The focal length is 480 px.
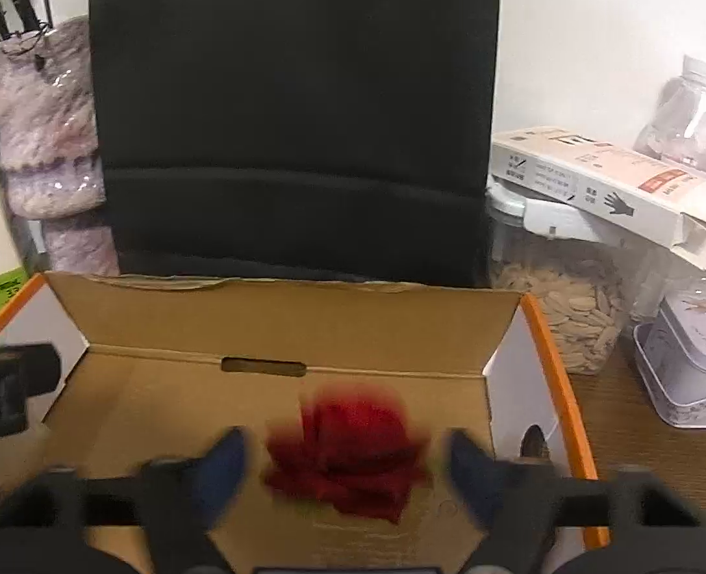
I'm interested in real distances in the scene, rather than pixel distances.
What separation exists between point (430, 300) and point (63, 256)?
11.67 inches

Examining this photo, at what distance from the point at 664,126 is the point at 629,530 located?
12.77 inches

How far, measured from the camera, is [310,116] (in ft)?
0.825

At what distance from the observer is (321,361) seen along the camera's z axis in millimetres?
310

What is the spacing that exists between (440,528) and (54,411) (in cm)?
25.5

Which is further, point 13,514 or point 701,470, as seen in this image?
point 701,470

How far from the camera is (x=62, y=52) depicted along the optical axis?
0.844 feet

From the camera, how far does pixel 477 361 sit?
0.976ft

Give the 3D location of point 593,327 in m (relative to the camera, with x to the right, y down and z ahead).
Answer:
(0.156, 0.024, 0.286)

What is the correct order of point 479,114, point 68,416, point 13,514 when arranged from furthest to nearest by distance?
point 68,416 > point 479,114 > point 13,514

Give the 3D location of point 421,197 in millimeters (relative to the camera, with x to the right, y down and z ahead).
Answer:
(37, -48, 257)

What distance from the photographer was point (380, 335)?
0.293m

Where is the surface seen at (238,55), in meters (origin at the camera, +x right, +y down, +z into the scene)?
(-0.063, -0.130, 0.242)

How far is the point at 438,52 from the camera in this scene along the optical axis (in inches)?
8.36

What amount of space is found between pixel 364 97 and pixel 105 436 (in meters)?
0.247

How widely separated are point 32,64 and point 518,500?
36.1 centimetres

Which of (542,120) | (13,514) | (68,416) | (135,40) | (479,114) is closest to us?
(13,514)

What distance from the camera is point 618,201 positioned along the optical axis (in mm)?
216

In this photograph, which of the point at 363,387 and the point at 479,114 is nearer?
the point at 479,114

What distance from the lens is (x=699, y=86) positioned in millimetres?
247

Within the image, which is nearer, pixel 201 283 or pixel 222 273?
pixel 201 283

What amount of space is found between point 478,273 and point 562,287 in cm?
5.9

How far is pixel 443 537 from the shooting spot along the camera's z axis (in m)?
0.212
